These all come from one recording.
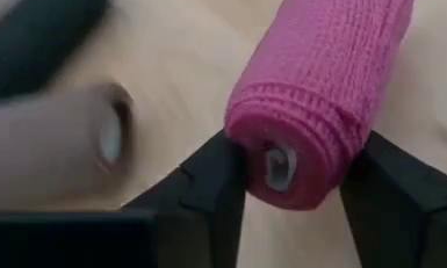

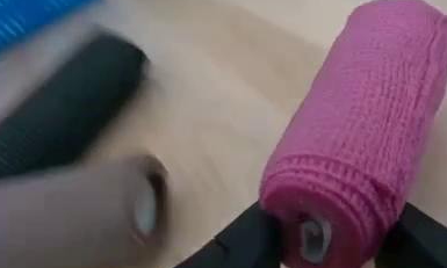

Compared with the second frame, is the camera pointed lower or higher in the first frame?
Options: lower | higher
lower
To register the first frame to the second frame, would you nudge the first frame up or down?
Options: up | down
down
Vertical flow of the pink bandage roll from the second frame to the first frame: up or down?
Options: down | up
up
